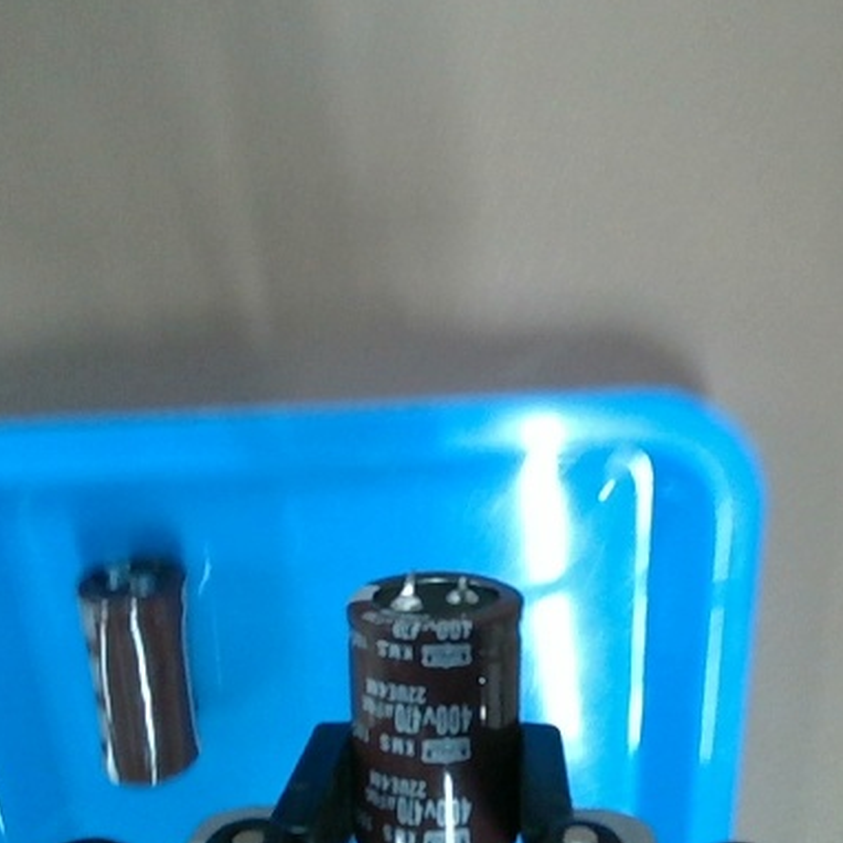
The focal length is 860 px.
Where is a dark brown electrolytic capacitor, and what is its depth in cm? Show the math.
Position in the image: (433, 638)
Edges: (354, 727), (519, 727)
Size in pixels = 519 - 354 = 165 px
Physical size: about 2.7 cm
Depth = focal length * physical size / size in pixels = 860 * 2.7 / 165 = 14.1 cm
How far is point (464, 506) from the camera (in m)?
0.256
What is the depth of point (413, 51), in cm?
21.5
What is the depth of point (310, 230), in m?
0.227
